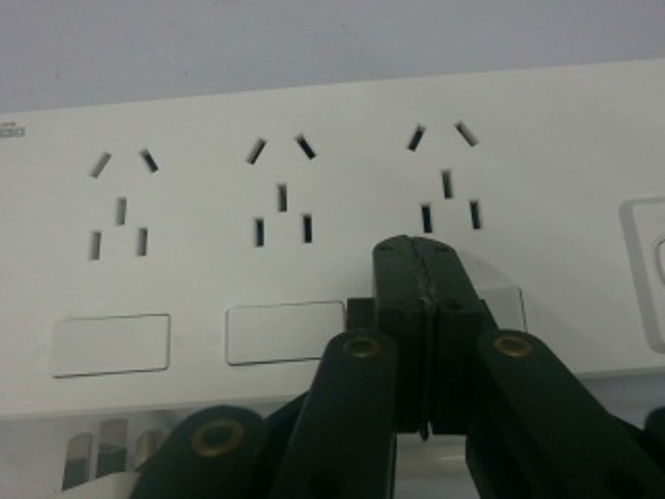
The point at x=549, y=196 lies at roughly 11.4 cm from the camera.
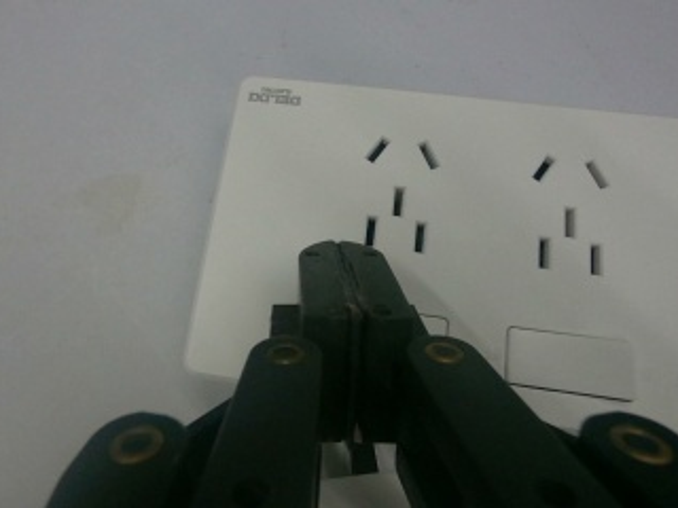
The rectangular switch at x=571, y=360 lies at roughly 11.7 cm from the camera.
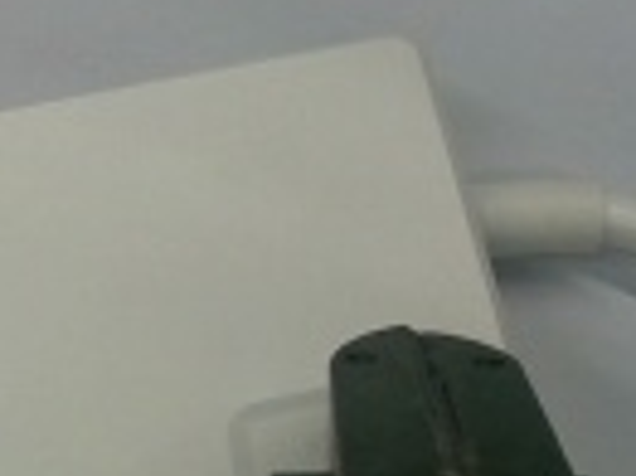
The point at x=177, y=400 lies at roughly 11.6 cm from the camera.
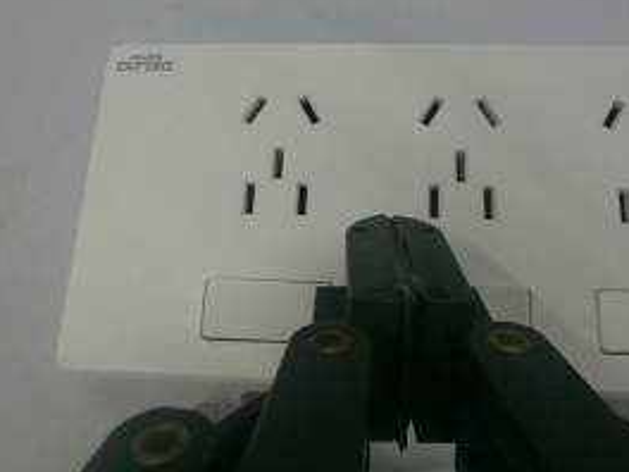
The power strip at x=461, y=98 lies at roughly 12.7 cm from the camera.
